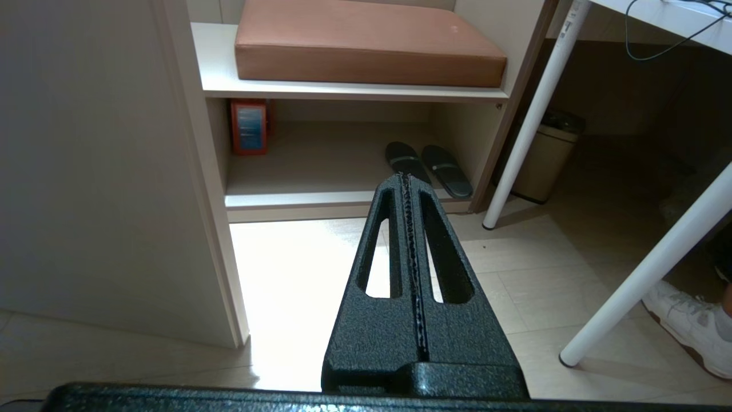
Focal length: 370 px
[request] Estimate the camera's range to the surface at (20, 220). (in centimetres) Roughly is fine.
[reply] Its depth is about 61 centimetres.
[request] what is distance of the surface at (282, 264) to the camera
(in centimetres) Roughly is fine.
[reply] The surface at (282, 264) sits about 101 centimetres away.
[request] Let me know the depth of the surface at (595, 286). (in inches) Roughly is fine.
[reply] Somewhere near 42 inches.
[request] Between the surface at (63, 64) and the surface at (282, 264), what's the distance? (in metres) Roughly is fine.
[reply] It comes to 0.67 metres.
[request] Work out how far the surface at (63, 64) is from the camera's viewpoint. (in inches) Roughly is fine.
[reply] Roughly 17 inches.
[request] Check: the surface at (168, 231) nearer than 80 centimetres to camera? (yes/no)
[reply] Yes
